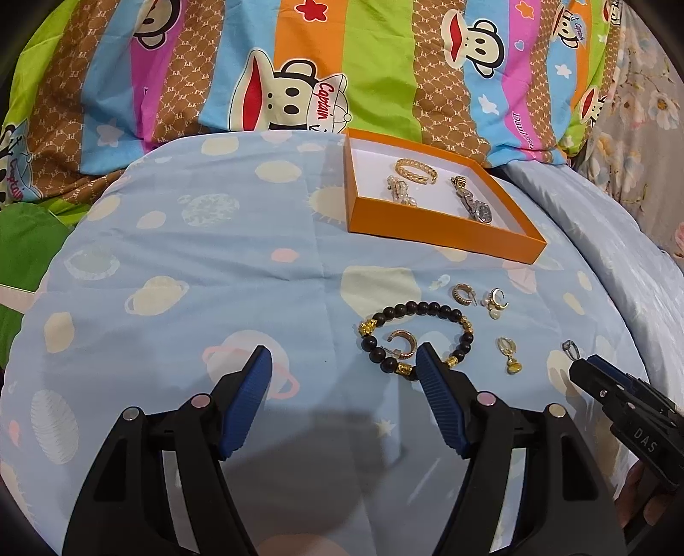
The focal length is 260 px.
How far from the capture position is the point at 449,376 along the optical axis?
0.087 m

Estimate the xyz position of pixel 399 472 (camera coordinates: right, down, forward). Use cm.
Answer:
(2.7, 9.1, 9.6)

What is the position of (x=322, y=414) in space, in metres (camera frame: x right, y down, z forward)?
(-0.009, 0.064, 0.112)

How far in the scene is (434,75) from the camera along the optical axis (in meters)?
0.403

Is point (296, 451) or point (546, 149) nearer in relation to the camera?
point (296, 451)

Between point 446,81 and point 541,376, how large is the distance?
55.8cm

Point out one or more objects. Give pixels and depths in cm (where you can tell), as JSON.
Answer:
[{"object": "pale drop", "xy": [508, 353], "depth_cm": 15.0}, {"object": "small gold half-hoop earring", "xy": [464, 294]}, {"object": "striped cartoon-monkey quilt", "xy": [299, 77], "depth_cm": 35.8}, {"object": "gold hoop earring", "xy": [402, 342]}]

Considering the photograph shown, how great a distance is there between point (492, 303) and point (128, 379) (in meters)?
0.245

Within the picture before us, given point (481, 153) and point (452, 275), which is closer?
point (452, 275)

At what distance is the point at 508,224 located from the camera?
27.2 centimetres

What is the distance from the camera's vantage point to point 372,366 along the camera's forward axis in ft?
0.439

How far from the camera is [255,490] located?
0.267 ft

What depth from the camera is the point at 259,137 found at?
316 mm

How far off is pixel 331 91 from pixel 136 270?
1.405 feet

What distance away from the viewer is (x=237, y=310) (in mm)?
142

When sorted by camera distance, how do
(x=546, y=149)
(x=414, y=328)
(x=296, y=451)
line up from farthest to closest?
(x=546, y=149) > (x=414, y=328) > (x=296, y=451)

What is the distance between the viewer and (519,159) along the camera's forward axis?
437mm

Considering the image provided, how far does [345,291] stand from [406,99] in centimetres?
44.7
